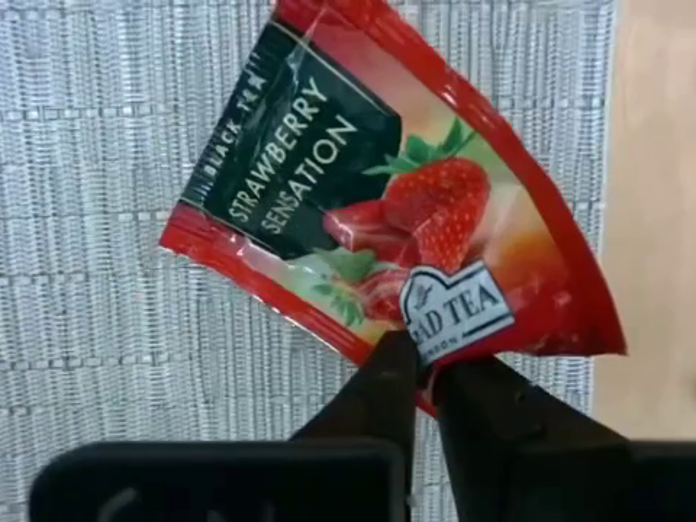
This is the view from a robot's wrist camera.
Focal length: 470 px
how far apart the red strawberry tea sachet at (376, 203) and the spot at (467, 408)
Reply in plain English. Approximately 1.6 inches.
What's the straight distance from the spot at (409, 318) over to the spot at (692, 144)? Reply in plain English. Close to 3.0 inches.
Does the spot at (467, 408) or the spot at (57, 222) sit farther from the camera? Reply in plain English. the spot at (57, 222)
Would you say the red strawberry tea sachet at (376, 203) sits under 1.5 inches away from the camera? No.
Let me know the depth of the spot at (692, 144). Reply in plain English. Close to 4.0 inches.
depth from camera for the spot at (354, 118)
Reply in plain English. 3.6 inches.
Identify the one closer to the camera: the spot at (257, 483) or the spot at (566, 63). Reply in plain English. Looks like the spot at (257, 483).
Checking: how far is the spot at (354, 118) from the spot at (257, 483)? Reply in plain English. Close to 2.8 inches.
